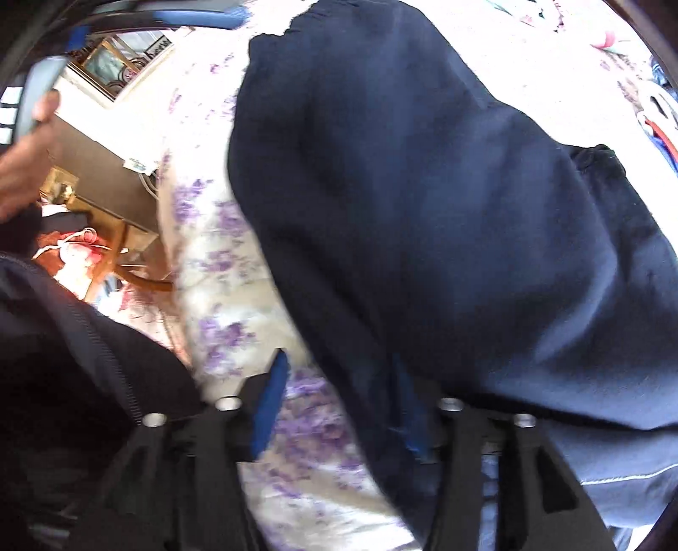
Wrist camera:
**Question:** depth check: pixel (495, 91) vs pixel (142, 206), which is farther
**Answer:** Pixel (142, 206)

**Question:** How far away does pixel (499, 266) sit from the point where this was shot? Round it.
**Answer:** ~11 cm

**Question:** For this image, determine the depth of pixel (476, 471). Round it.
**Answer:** ~5 cm

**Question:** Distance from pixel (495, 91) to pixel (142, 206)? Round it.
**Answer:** ~125 cm

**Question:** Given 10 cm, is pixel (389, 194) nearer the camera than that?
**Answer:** No

